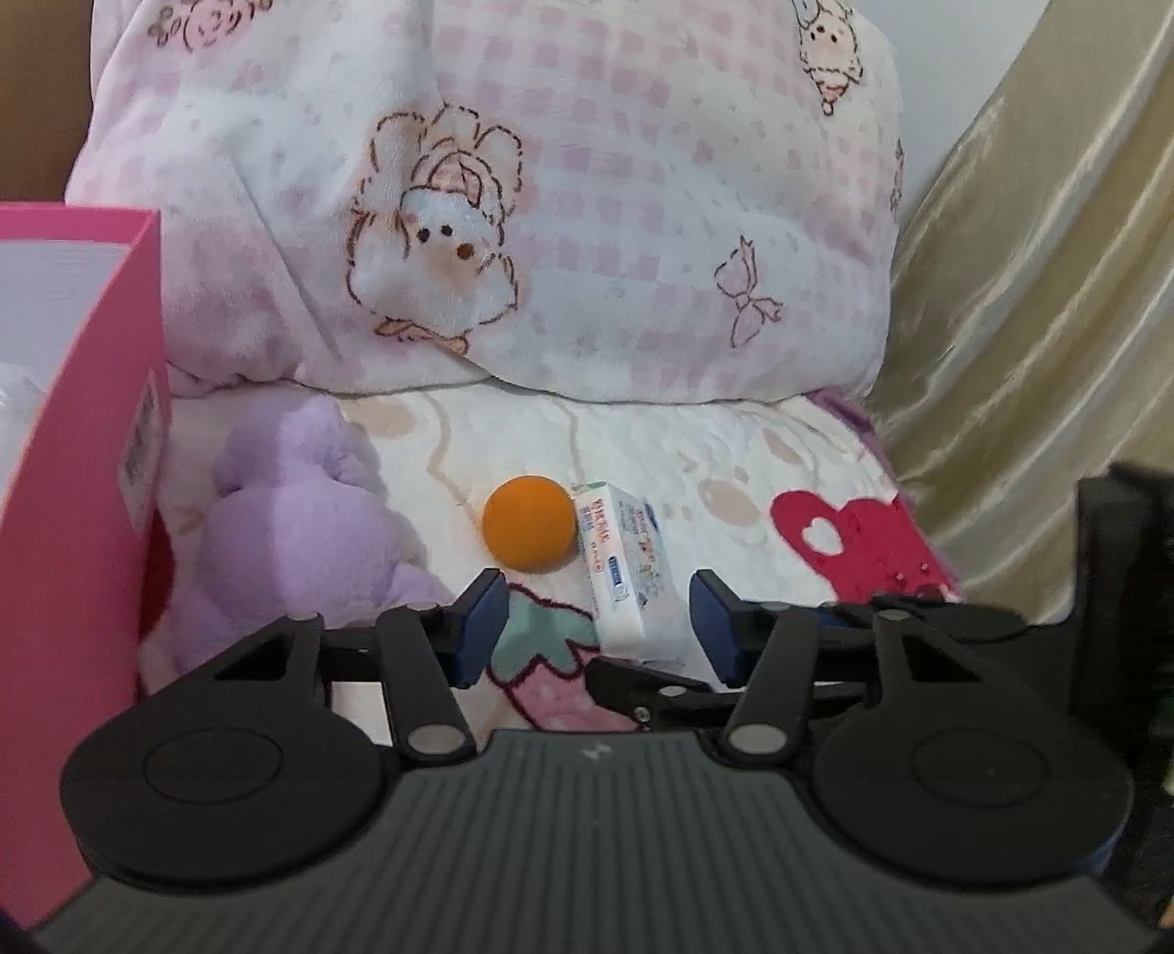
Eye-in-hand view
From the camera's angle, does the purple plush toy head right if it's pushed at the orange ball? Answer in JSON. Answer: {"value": "yes"}
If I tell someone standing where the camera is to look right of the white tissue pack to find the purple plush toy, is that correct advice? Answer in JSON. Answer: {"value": "no"}
